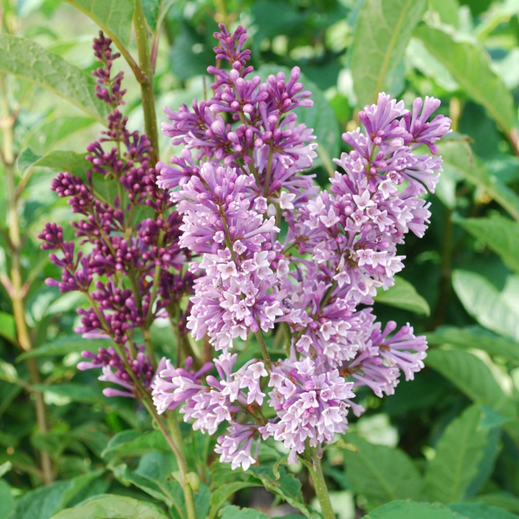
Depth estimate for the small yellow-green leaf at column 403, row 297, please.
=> approximately 46.2 cm
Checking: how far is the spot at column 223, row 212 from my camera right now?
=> approximately 33.0 cm
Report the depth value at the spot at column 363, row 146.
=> approximately 34.2 cm
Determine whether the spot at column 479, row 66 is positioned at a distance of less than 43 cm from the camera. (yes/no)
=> no
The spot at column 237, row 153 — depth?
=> approximately 35.5 cm
